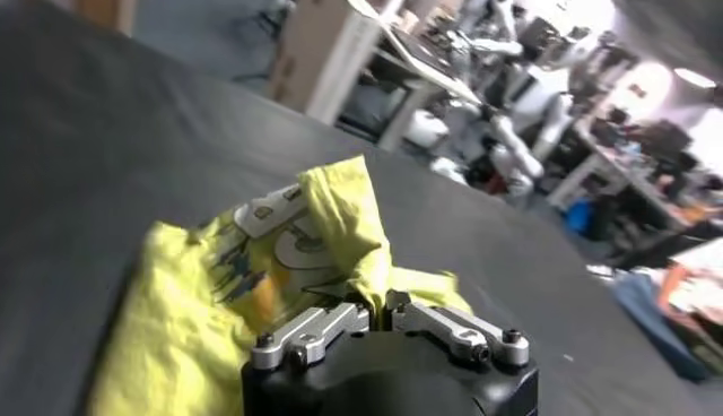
In terms of distance to the camera, which is greater: the point at (118, 157) or the point at (64, 321)?
=> The point at (118, 157)
What's the depth to the point at (51, 179)? Roughly is fine.
=> 277 mm
Estimate depth: the point at (162, 195). Roughly is fine.
=> 330 mm
The point at (202, 184) or the point at (287, 132): which one is nearer the camera?
=> The point at (202, 184)
Report the depth value at the point at (44, 223). Roughly is fine.
=> 254 mm
